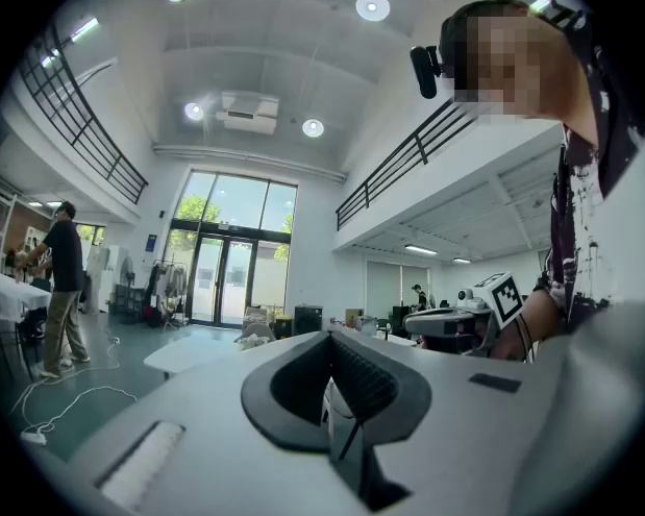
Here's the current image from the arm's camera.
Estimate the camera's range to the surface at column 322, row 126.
Roughly 314.4cm.
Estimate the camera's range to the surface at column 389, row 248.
Roughly 486.3cm.
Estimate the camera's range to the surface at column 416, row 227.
Roughly 312.5cm.
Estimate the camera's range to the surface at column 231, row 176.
Roughly 415.0cm.
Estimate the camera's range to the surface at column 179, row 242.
Roughly 342.6cm.
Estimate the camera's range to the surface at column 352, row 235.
Roughly 356.3cm.
